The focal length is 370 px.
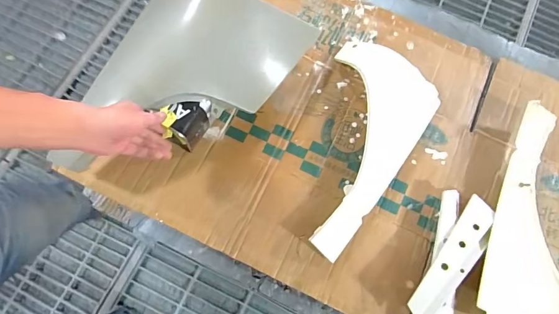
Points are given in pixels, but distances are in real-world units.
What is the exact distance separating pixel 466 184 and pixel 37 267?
49.32 inches

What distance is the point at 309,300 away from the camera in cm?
61.3

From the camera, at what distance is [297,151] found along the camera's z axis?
2.279ft

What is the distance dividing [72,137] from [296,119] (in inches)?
15.76

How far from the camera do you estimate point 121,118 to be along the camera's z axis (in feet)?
1.541

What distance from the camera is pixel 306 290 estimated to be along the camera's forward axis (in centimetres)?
61.0

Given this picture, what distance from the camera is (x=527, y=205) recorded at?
2.123ft

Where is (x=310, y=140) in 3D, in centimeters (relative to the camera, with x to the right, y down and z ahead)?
(5.8, -3.1, 70.6)

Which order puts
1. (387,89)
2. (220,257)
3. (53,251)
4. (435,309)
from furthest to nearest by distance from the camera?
(53,251), (387,89), (220,257), (435,309)

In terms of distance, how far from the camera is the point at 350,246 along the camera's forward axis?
64.9 centimetres

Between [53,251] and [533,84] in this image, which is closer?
[533,84]

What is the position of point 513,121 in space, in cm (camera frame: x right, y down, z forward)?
(45.7, -7.0, 72.3)

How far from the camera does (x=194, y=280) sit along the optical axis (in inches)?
46.46

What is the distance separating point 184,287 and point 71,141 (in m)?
0.868

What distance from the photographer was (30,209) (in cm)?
67.6

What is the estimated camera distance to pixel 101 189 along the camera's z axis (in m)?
0.632

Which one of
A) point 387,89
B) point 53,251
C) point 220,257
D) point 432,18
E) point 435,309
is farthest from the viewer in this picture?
point 53,251

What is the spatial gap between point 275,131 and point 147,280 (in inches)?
30.10

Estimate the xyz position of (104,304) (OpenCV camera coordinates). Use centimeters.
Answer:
(-53.8, 45.3, 113.9)

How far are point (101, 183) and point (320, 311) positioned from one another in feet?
1.400

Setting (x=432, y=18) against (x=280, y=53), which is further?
(x=432, y=18)

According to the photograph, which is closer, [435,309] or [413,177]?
[435,309]

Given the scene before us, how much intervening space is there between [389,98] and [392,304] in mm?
363
